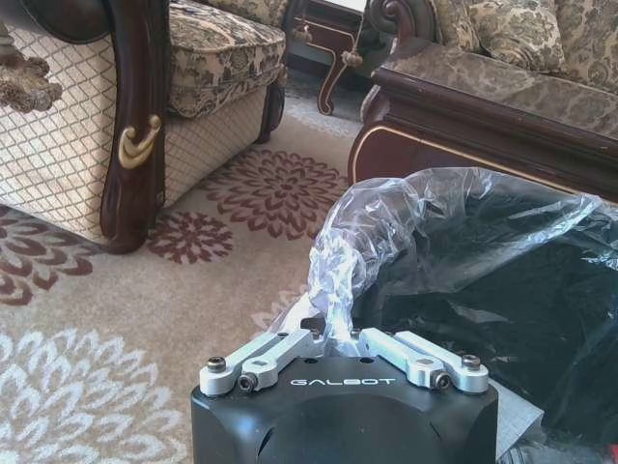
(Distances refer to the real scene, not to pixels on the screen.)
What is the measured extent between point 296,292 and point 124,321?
0.371m

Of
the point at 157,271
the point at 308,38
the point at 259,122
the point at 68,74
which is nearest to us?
the point at 68,74

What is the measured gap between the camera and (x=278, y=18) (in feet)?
3.841

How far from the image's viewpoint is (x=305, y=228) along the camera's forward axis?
112.9cm

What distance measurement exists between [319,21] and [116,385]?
1756mm

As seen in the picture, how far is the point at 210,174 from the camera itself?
124.6 cm

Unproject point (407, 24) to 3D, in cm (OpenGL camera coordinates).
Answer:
(41.6, 91.5, -162.0)

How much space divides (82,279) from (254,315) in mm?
363

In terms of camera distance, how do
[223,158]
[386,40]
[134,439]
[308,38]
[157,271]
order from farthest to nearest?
[386,40], [308,38], [223,158], [157,271], [134,439]

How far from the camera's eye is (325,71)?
2607 mm

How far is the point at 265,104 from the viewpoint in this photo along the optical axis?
1.381 meters

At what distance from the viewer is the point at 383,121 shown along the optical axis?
721mm

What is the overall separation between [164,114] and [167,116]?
0.056 m

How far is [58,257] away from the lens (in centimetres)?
81.6

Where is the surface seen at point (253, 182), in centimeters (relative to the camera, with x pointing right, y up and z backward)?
(-18.9, 18.6, -127.4)

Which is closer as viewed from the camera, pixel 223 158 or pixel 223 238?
pixel 223 238

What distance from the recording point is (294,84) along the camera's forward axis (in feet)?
7.759

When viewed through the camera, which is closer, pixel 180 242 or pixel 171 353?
pixel 171 353

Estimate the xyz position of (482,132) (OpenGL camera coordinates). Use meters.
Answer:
(0.307, 0.187, -0.673)

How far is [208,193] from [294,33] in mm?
736

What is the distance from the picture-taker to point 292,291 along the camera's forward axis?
2.958 feet

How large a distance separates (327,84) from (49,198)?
1532mm

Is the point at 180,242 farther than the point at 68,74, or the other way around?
the point at 180,242
